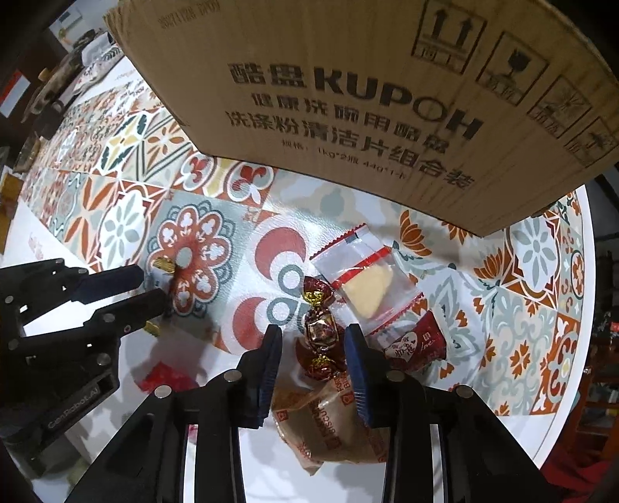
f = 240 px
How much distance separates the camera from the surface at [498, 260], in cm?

Along the camera's viewing axis, the surface at [498, 260] is 14.0cm out.

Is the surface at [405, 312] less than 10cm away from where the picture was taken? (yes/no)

no

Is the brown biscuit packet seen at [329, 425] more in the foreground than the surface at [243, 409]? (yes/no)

no

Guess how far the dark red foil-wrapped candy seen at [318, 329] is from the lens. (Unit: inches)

Measured from the camera, the dark red foil-wrapped candy seen at [318, 329] is 5.0in away.

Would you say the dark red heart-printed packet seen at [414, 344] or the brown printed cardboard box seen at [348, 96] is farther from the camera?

Between the dark red heart-printed packet seen at [414, 344] and the brown printed cardboard box seen at [348, 96], the object deeper in the scene is the dark red heart-printed packet.

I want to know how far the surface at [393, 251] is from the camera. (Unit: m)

Along the camera's viewing axis, the surface at [393, 251] is 0.147m out.

